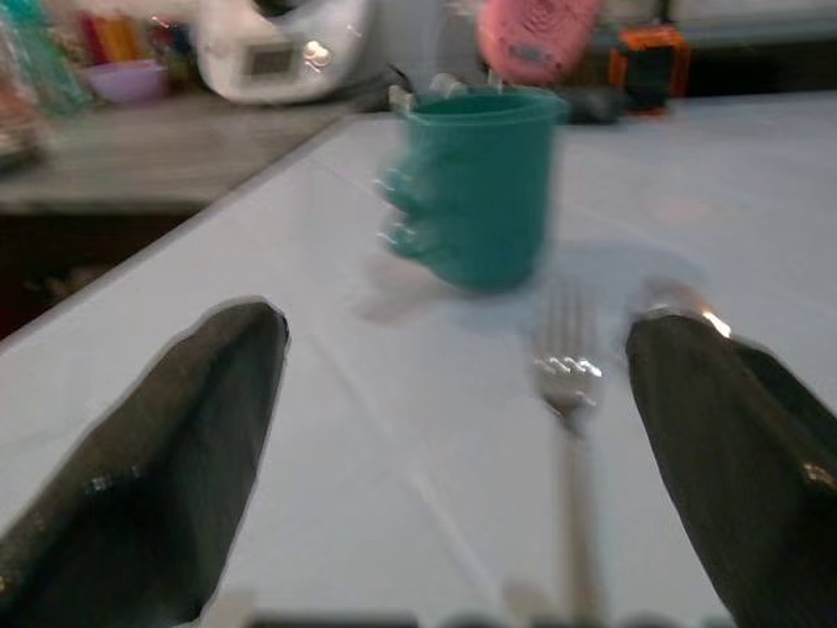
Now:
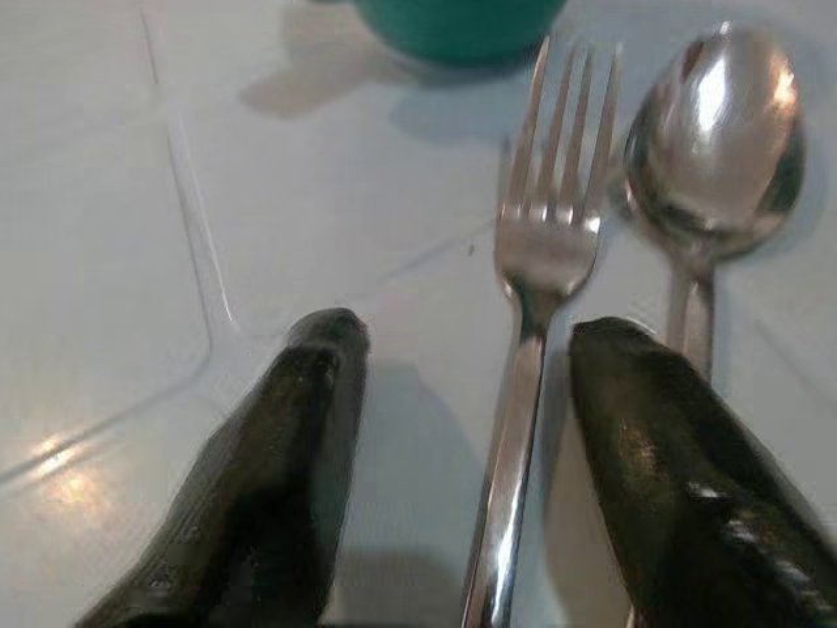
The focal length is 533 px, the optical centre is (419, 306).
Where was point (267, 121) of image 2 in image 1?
[374, 325]
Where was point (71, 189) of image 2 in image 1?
hidden
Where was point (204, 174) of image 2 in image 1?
[343, 357]
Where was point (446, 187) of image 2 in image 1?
[494, 357]
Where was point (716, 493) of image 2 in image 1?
on the gripper
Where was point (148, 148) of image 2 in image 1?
[302, 344]
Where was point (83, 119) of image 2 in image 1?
hidden
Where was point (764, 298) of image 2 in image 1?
hidden
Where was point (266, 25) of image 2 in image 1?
[356, 270]
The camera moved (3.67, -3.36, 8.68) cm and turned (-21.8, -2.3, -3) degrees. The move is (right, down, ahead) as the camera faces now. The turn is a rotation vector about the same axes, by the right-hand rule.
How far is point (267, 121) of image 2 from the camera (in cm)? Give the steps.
In image 1: (374, 325)
Lens distortion: small
Corrected for the turn = (374, 325) rotated by (21.8, 2.3, 3) degrees = (398, 113)
Disparity in x = 398 − 267 = 131 px
Pixels from centre = 398 − 419 = -21 px
Depth = (focal length × move right − pixels from centre × move ahead) / disparity = (533 × 3.67 − (-21) × 8.68) / 131 = (1956.11 − (-182.28)) / 131 = 2138.39 / 131 = 16.3 cm
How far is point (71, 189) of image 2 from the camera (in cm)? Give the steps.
In image 1: hidden, so can't triangulate
Estimated depth ≈ 14.8 cm
